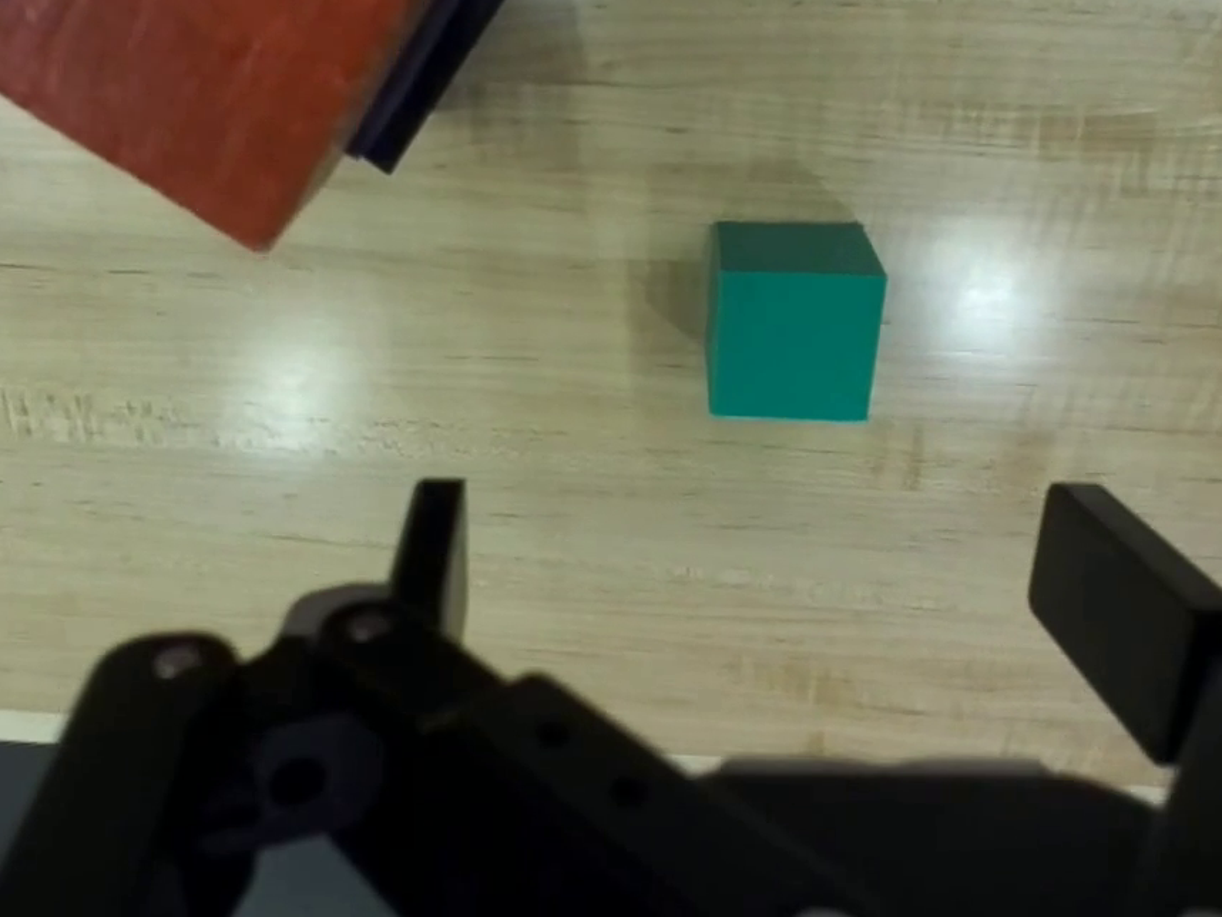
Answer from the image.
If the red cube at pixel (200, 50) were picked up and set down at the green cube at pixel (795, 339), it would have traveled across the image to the right.
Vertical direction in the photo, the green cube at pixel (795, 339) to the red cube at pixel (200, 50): up.
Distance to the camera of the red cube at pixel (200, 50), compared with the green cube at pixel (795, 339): closer.
